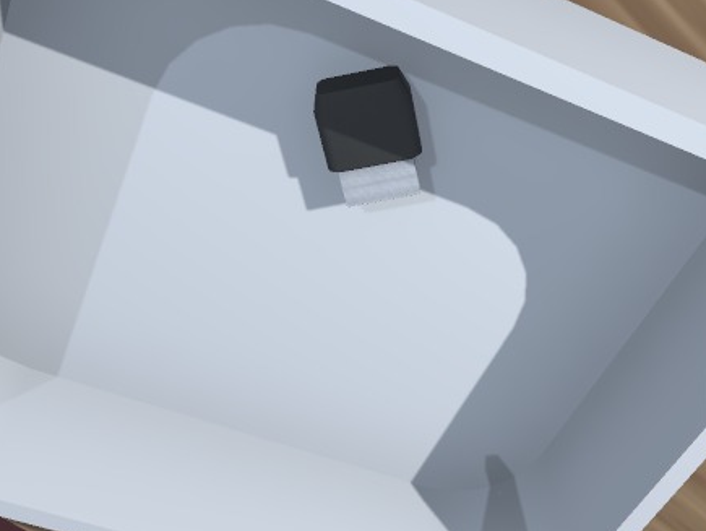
Of the plug located at (369,133) and the bin located at (275,330), the more distant from the viewpoint is the bin.
The spot at (365,450) has a depth from the camera of 35.3 cm.
From the viewpoint of this photo, the spot at (286,104) is 27.3 cm away.
The distance separating the bin located at (275,330) and the plug located at (369,133) is roughly 8.7 cm.
Given the spot at (21,400) and the spot at (461,31), the farther one from the lens is the spot at (21,400).
The camera sees the spot at (328,513) at a depth of 33.4 cm.
The distance between the lens and the spot at (531,340) is 32.4 cm.
